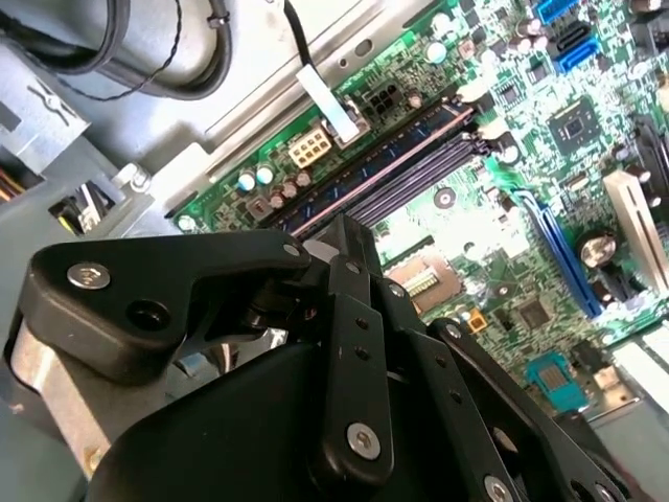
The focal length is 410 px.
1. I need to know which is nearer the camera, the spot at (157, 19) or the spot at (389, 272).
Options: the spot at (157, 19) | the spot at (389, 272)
the spot at (157, 19)
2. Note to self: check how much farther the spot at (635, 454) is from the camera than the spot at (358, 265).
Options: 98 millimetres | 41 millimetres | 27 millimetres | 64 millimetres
98 millimetres
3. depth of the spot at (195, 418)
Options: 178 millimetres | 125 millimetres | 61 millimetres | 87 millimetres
61 millimetres
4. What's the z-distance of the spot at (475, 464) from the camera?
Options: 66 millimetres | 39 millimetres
66 millimetres
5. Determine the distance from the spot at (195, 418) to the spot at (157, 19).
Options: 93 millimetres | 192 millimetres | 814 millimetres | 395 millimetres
192 millimetres
